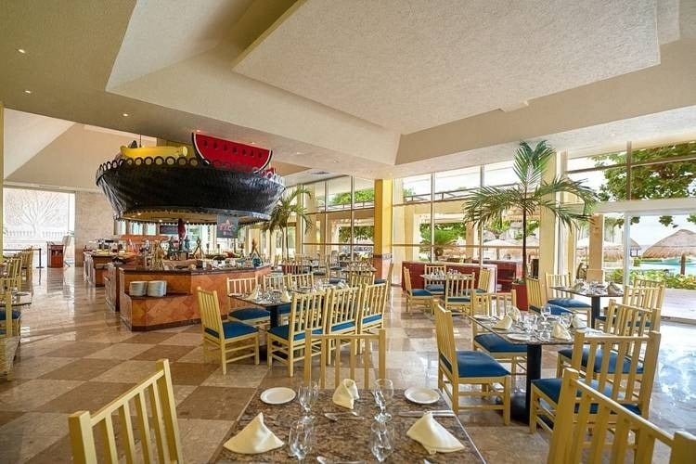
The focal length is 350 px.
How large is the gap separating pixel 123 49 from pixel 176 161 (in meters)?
1.34

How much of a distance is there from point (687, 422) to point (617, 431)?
9.01ft

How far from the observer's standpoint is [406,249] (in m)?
11.0

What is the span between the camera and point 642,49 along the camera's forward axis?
13.4 ft

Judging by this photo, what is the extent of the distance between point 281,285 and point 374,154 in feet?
12.8

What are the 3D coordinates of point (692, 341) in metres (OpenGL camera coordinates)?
(5.35, -1.69, -5.36)

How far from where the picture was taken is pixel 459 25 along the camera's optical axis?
3645 millimetres

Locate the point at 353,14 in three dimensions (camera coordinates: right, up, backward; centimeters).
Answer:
(5, 219, -348)

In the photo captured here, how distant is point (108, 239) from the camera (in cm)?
1471

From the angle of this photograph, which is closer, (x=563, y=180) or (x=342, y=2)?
(x=342, y=2)

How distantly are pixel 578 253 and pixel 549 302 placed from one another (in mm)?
2420

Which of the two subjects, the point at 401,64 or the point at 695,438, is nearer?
the point at 695,438

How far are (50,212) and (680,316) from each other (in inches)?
886

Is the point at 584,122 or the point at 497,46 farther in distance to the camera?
the point at 584,122

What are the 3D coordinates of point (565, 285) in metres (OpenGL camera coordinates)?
(4.23, -1.04, -6.72)

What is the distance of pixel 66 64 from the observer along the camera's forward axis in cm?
374

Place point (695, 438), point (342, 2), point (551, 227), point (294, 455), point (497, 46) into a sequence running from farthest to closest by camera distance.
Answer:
point (551, 227), point (497, 46), point (342, 2), point (294, 455), point (695, 438)

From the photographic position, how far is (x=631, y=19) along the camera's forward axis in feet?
11.6

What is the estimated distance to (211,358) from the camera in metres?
4.27

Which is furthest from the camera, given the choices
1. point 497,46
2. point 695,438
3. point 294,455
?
point 497,46

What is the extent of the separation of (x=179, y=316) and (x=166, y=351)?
1.41 meters

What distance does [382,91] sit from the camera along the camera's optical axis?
17.4ft

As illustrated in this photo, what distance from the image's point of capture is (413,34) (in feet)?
12.5
